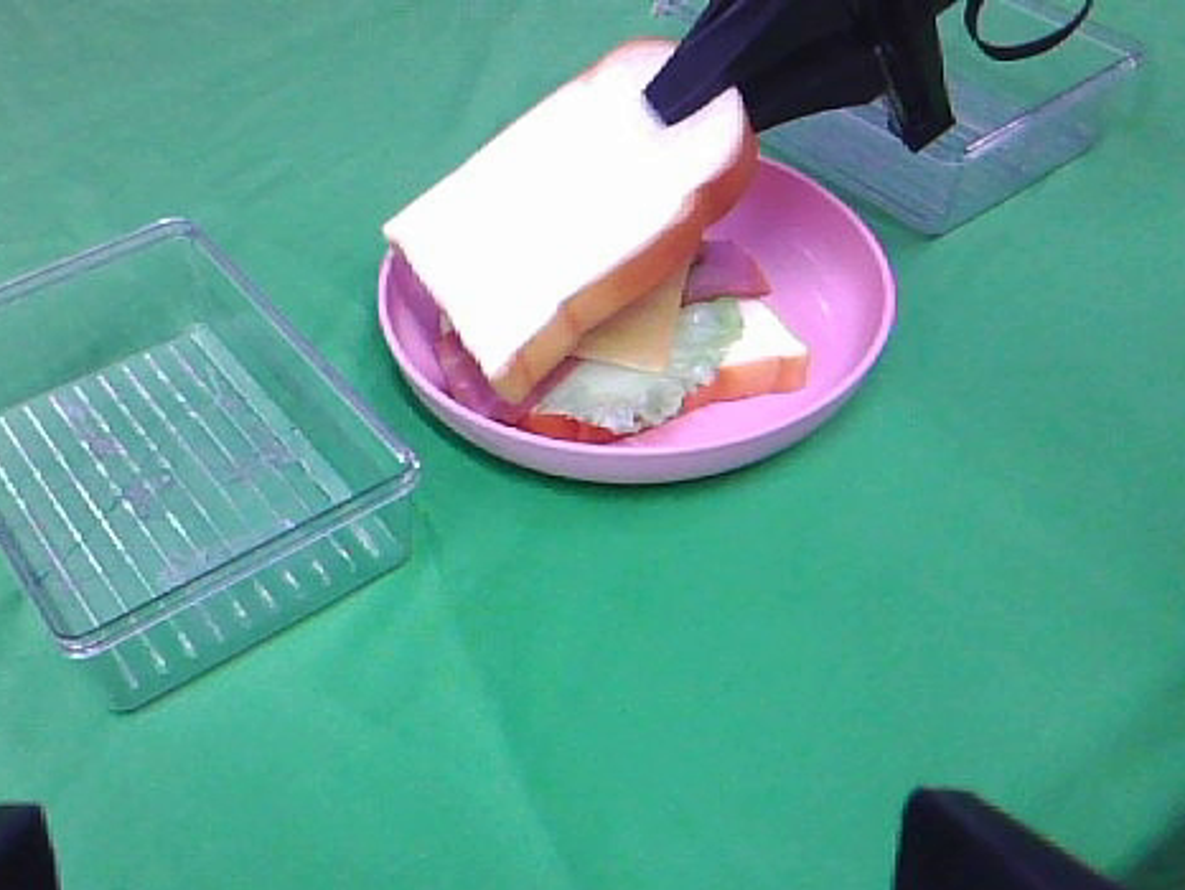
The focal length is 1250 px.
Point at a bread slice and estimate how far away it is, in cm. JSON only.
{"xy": [586, 202], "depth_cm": 46.1}
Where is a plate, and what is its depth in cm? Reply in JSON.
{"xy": [817, 253], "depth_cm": 54.9}
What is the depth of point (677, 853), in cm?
38.6
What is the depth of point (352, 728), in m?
0.421
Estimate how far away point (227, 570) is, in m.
0.405
